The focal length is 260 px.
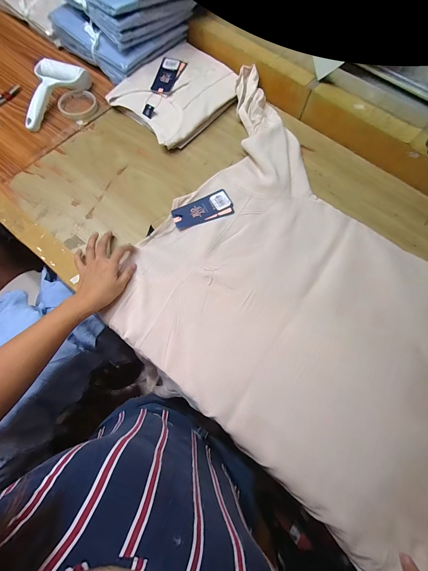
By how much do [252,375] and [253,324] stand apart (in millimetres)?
81

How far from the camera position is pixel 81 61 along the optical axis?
686mm

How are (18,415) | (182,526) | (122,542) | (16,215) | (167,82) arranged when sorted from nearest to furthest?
(122,542) → (182,526) → (18,415) → (16,215) → (167,82)

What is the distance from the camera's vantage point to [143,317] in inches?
17.20

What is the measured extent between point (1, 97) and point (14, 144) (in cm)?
14.8

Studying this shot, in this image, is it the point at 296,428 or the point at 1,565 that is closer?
the point at 1,565

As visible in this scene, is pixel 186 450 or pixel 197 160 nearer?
pixel 186 450

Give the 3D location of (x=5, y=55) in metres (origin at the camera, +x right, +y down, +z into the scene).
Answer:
(-0.548, -0.604, 0.675)

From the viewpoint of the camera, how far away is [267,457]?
373 millimetres

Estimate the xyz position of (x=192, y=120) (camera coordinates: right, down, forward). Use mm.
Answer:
(-46, -360, 559)

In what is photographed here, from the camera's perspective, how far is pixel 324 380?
397mm

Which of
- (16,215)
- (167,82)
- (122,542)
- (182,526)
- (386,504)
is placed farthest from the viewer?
(167,82)

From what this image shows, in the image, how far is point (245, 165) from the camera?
21.32 inches

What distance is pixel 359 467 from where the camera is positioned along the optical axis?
0.367m

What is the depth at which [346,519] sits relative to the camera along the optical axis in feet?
1.141

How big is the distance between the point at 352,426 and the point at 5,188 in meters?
0.754

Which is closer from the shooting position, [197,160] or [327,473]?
[327,473]

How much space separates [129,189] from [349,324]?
1.596 ft

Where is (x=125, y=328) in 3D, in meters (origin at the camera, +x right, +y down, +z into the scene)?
(-0.147, 0.071, 0.427)

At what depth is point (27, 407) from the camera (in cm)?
42.8

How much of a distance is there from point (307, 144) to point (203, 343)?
495mm

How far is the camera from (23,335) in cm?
34.2

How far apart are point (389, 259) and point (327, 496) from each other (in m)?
0.392
